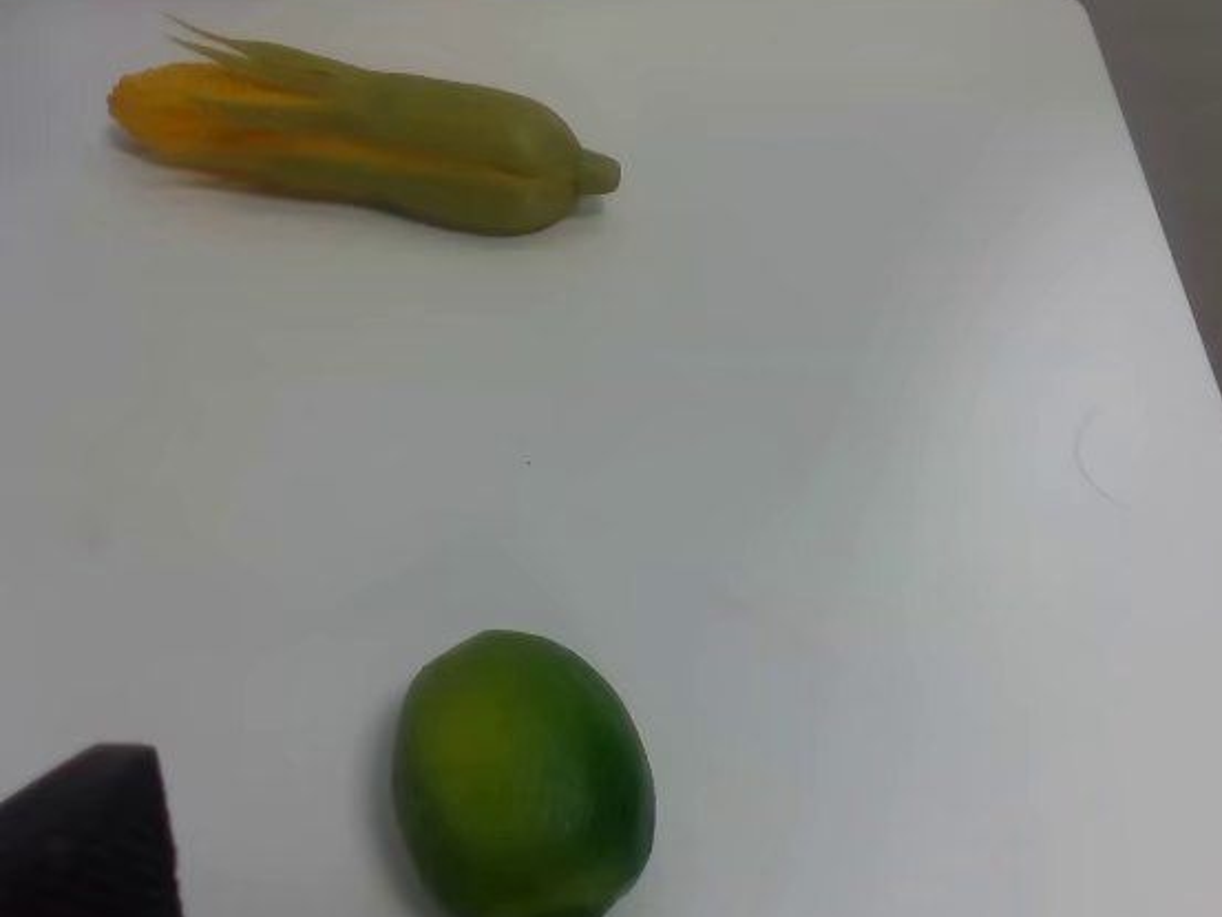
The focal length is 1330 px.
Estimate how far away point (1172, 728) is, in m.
0.375
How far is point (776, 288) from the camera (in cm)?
48.6
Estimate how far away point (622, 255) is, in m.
0.496
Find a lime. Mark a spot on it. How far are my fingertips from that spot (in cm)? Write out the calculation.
Where the fingertips would meet: pixel (753, 853), depth ~ 12.0 cm
Lime: pixel (524, 785), depth ~ 31.9 cm
Forward = object depth - fingertip depth = 31.9 - 12.0 = 19.9 cm
Right of the fingertips ~ -4.7 cm
Down from the fingertips ~ 3.5 cm
Total distance = sqrt(forward**2 + right**2 + down**2) = sqrt(19.9**2 + (-4.7)**2 + 3.5**2) = 20.7 cm
